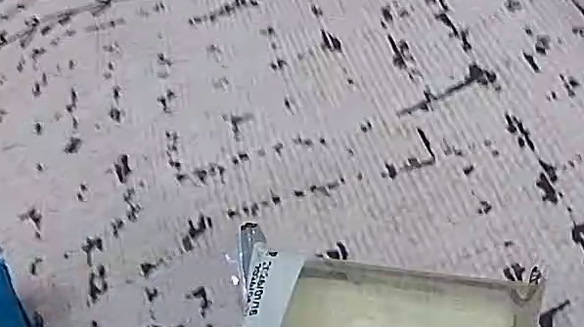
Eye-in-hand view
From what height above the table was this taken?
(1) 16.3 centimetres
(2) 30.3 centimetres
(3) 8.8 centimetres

1

